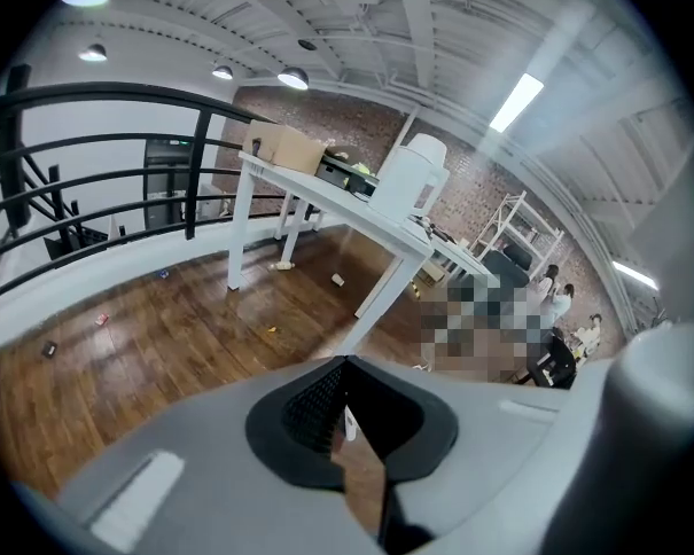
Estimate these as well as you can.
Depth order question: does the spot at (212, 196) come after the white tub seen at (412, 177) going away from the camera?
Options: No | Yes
Yes
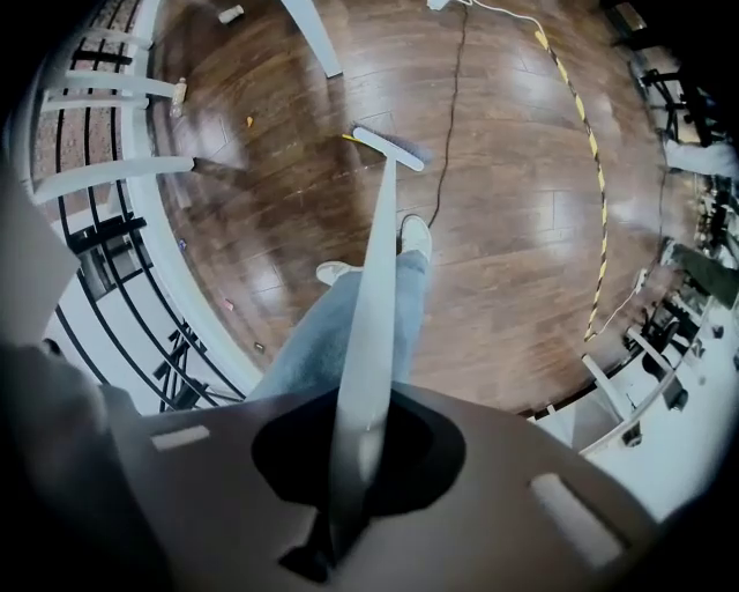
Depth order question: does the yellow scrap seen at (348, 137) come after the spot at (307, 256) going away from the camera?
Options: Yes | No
No
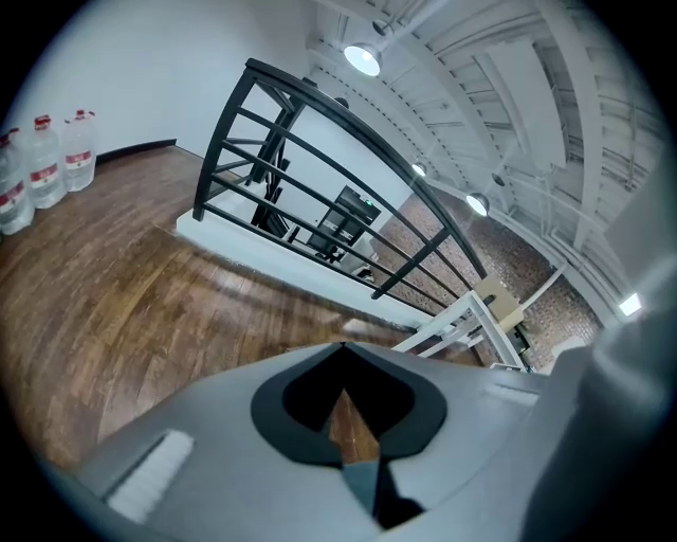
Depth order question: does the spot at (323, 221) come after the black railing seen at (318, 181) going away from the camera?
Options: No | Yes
Yes
